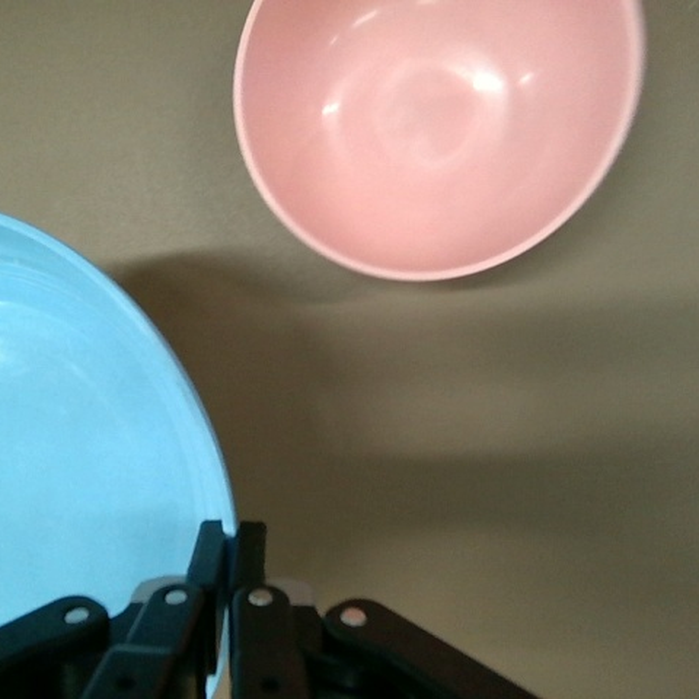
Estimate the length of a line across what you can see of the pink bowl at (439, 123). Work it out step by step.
True span ≈ 12.9 cm
Edge pixels: (239, 140), (625, 140)
Span in the image = 625 − 239 = 386 px
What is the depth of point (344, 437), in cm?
26.7
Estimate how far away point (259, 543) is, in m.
0.145
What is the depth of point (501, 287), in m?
0.243
